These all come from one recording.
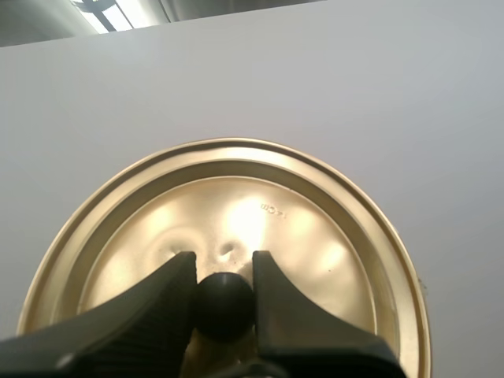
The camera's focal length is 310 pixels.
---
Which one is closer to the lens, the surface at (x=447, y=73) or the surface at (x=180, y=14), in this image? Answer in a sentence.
Of the surface at (x=180, y=14) and the surface at (x=447, y=73), the one nearer the lens is the surface at (x=447, y=73).
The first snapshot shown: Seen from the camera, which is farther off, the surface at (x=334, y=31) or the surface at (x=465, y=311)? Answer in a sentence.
Checking the surface at (x=334, y=31) against the surface at (x=465, y=311), the farther from the camera turns out to be the surface at (x=334, y=31).
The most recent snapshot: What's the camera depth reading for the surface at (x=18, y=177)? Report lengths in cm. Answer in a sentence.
From where the picture was taken, the surface at (x=18, y=177) is about 38.2 cm away.
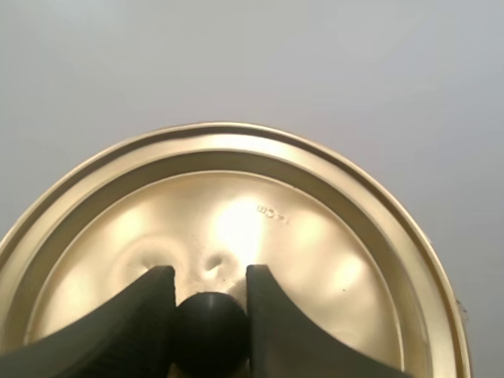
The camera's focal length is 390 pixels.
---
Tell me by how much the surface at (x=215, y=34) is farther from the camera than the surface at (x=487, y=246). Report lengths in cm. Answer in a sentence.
The surface at (x=215, y=34) is more remote from the camera than the surface at (x=487, y=246) by 10.0 cm.
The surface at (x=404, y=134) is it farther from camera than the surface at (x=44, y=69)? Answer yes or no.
no
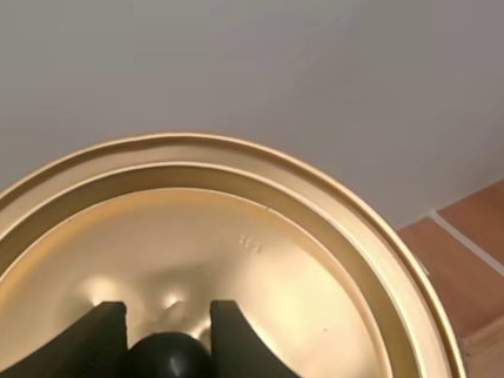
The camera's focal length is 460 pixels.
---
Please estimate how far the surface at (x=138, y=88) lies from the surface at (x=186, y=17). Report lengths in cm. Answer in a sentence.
The segment joining the surface at (x=138, y=88) and the surface at (x=186, y=17) has a length of 5.0 cm.
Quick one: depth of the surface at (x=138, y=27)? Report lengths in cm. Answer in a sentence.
Seen from the camera, the surface at (x=138, y=27) lies at a depth of 25.0 cm.
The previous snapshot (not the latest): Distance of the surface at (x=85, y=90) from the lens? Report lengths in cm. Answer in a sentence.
Along the camera's viewing axis, the surface at (x=85, y=90) is 39.6 cm out.
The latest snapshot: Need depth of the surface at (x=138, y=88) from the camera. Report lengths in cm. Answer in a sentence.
As far as I can tell, the surface at (x=138, y=88) is 27.4 cm from the camera.
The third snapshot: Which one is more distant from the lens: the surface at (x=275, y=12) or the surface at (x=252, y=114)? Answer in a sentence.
Out of the surface at (x=275, y=12) and the surface at (x=252, y=114), the one further from the camera is the surface at (x=252, y=114).
